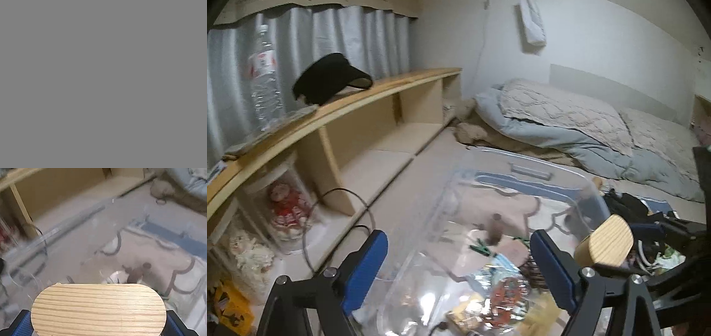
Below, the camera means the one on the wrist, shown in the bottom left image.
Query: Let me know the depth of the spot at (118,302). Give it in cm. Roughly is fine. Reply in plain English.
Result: The spot at (118,302) lies at roughly 10 cm from the camera.
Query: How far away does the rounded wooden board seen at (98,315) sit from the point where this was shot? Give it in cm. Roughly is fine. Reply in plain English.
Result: The estimated depth of the rounded wooden board seen at (98,315) from the camera is 10 cm.
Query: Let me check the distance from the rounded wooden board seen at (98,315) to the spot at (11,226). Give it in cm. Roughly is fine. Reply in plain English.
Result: The vector from the rounded wooden board seen at (98,315) to the spot at (11,226) has a length of 56 cm.
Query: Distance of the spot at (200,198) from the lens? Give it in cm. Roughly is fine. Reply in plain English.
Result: From where the picture was taken, the spot at (200,198) is about 56 cm away.
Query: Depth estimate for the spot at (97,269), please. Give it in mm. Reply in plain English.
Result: From where the picture was taken, the spot at (97,269) is about 453 mm away.
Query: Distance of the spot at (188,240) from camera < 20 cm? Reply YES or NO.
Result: NO
